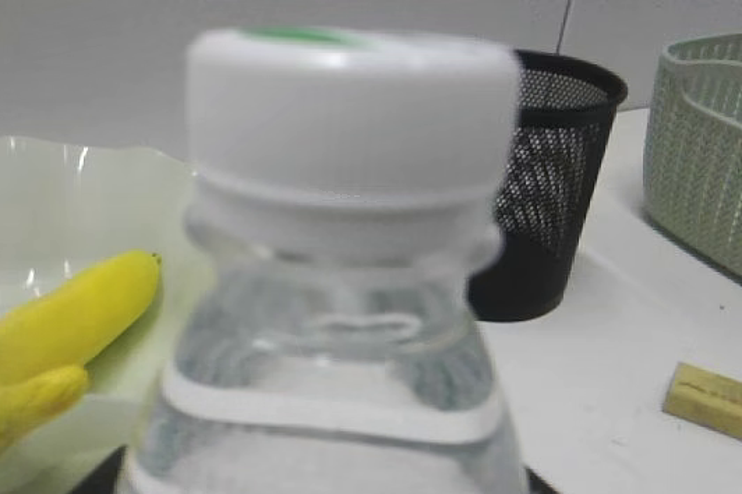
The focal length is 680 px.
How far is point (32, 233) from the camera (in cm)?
34.2
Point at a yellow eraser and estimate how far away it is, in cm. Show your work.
Location: (706, 398)
Endpoints: (701, 425), (718, 376)
Span in pixels = √((718 − 701)² + (425 − 376)²) = 52 px
Real span ≈ 2.1 cm
Depth = focal length × real span ÷ span in pixels = 680 × 2.1 ÷ 52 = 27.5 cm
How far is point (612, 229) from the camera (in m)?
0.393
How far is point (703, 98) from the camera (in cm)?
34.0
